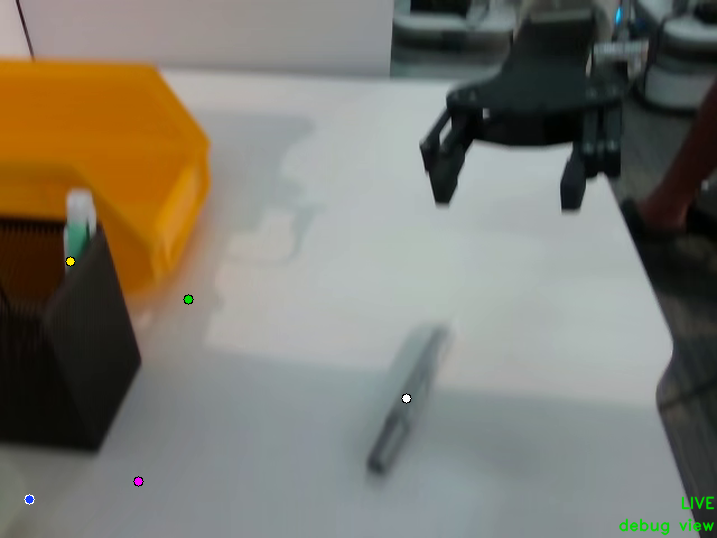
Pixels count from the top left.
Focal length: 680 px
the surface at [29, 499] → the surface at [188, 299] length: 15.9 cm
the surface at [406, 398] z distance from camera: 37.7 cm
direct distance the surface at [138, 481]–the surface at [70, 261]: 11.6 cm
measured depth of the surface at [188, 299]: 46.0 cm
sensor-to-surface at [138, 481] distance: 34.9 cm
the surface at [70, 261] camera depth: 33.0 cm
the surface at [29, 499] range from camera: 34.1 cm
